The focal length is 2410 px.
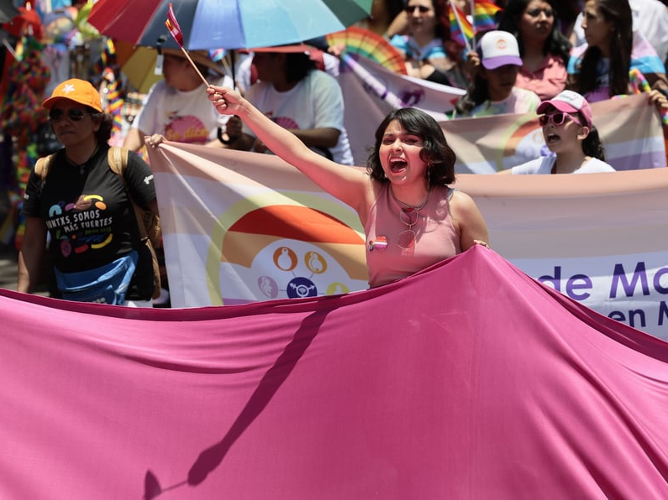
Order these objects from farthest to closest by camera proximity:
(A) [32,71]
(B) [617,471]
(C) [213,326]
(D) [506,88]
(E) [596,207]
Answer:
(A) [32,71] → (D) [506,88] → (E) [596,207] → (C) [213,326] → (B) [617,471]

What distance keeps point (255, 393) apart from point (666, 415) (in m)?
1.47

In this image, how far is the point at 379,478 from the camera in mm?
7906

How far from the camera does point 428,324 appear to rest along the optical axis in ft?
27.4

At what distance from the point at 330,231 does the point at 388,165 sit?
257cm

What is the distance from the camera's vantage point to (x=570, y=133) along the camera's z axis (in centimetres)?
1169

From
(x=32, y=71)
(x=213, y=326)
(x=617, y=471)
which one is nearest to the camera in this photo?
(x=617, y=471)

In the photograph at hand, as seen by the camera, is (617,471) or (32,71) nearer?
(617,471)

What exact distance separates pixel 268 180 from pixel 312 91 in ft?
8.94

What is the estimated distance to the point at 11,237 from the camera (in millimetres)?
22191

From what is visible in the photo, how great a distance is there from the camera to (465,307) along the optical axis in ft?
27.3

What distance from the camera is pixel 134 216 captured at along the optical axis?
1154 centimetres

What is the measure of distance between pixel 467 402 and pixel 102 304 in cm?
207

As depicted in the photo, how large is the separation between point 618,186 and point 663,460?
3.42m

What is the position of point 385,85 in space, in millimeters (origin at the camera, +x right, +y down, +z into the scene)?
(380, -1217, 17859)

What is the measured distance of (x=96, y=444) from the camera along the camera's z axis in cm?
846

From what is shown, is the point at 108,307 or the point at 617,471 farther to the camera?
the point at 108,307

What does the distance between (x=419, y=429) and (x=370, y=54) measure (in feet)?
36.1

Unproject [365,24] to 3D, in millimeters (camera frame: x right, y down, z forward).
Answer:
(278, -1966, 21000)

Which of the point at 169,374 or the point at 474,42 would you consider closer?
the point at 169,374

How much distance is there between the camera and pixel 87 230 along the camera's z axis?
11.2 m

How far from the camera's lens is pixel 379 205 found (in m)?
9.13

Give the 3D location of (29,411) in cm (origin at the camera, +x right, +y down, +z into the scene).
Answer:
(-109, 58, 861)
